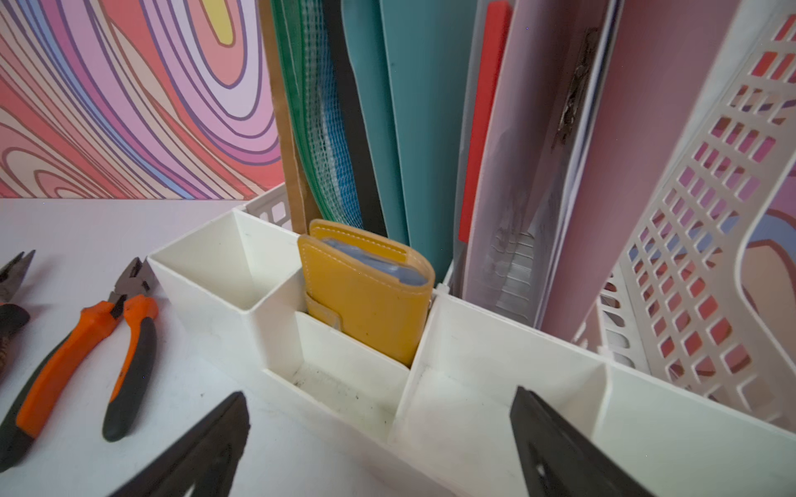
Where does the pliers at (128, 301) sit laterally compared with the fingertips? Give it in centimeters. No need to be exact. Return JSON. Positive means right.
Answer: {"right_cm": -21}
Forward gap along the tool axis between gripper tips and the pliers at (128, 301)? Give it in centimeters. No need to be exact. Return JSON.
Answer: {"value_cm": 12}
